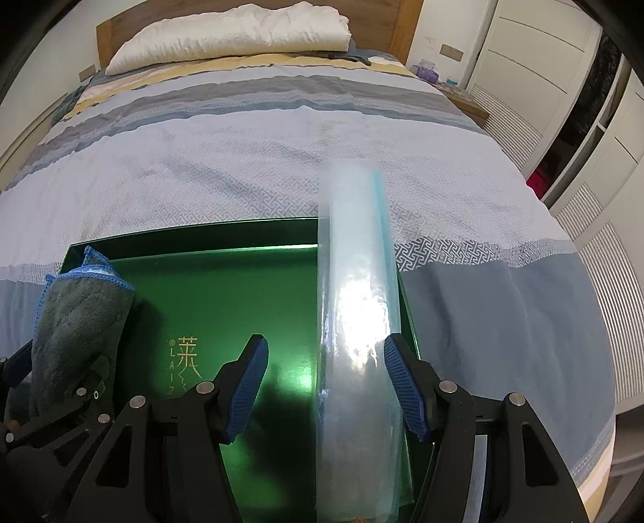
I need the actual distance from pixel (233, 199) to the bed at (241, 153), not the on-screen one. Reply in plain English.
Around 96 millimeters.
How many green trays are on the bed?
One
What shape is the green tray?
Rectangular
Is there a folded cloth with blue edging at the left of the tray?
Yes, a grey cloth with blue edging is there.
